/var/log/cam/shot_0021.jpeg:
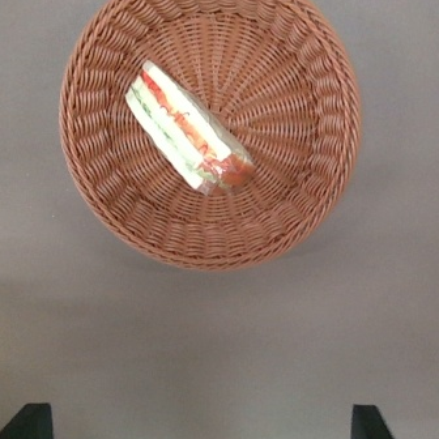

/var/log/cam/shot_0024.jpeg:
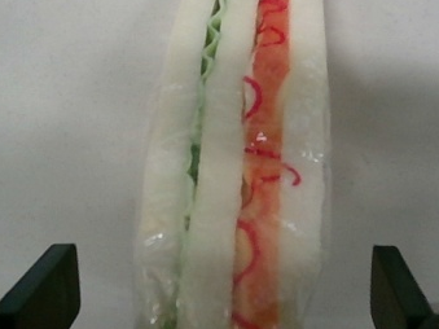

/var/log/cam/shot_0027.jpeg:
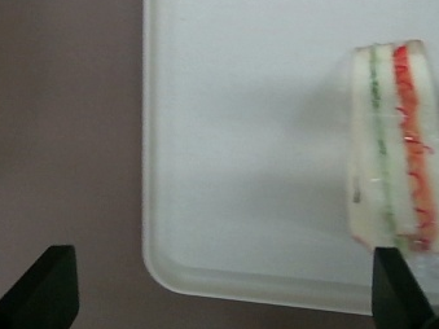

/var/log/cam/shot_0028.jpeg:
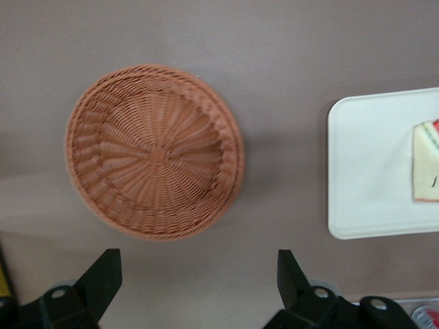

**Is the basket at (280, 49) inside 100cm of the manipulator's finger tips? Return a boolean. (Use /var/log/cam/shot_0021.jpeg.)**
True

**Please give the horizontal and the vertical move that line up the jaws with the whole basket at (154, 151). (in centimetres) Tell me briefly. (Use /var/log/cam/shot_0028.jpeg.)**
10.3cm to the left and 3.1cm up, roughly.

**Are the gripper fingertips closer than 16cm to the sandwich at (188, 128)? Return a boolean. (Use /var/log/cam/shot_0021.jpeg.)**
False

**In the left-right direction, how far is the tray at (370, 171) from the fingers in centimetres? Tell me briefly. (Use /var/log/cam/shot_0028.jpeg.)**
28.6cm to the right or so.

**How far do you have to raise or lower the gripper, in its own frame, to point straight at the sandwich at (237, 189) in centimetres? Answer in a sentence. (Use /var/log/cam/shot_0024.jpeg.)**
I'd say 3.3cm up.

